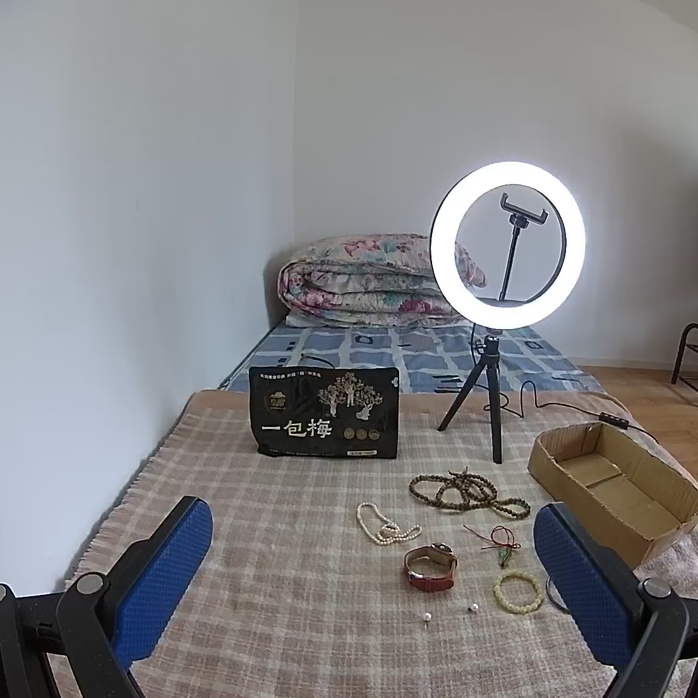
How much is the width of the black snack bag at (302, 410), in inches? 6 inches.
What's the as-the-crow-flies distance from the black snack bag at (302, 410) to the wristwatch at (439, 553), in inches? 12 inches.
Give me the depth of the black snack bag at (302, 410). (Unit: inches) 24 inches.
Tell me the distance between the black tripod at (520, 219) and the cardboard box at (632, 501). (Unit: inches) 18 inches.
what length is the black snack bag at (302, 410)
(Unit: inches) 9 inches.
